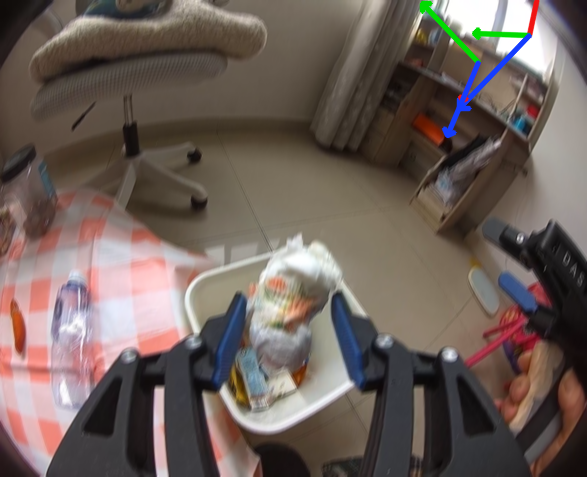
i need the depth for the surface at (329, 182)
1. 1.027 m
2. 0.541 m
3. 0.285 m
1
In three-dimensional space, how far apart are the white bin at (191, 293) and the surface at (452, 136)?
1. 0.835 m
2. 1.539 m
2
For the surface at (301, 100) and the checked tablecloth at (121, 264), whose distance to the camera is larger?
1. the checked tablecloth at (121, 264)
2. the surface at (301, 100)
2
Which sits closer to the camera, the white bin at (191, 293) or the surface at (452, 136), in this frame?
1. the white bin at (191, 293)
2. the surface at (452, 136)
1
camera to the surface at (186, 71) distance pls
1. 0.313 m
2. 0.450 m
1
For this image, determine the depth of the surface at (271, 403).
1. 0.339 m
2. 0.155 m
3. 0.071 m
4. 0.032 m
1
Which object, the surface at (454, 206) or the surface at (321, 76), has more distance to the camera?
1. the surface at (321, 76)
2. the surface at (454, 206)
1
